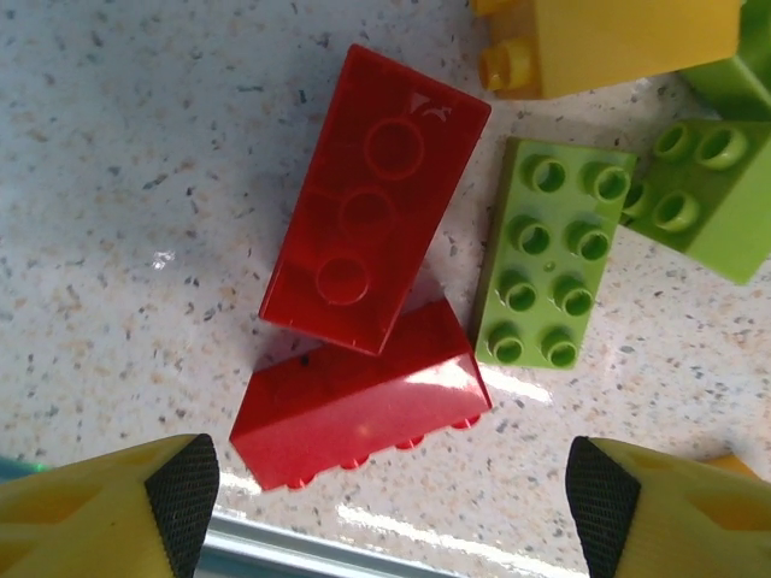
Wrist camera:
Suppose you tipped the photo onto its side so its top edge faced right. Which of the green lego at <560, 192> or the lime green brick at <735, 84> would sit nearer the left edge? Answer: The green lego
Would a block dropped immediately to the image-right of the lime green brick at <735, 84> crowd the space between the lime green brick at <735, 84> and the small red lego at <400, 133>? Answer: No
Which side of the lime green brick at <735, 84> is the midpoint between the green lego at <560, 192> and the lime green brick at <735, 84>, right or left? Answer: Left
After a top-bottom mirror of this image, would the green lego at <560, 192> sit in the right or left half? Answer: Right
